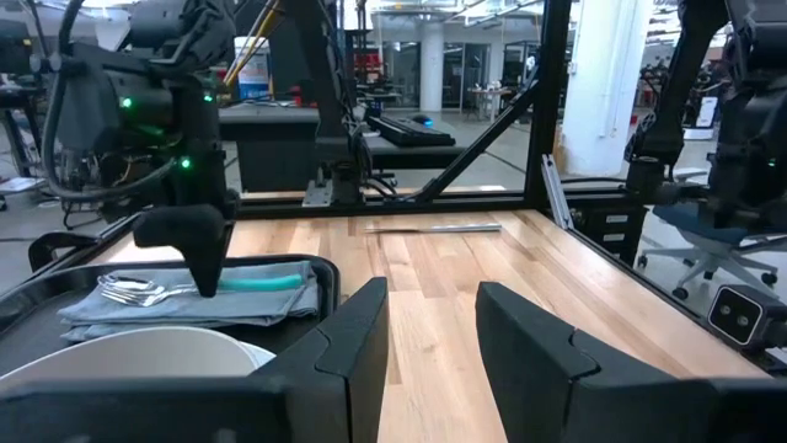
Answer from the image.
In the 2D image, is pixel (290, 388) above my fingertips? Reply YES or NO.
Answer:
NO.
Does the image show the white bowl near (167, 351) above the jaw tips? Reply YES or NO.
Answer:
NO.
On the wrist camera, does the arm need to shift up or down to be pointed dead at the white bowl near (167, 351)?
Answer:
Down.
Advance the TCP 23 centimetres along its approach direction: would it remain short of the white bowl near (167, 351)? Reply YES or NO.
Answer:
NO.
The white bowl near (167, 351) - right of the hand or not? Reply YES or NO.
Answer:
NO.
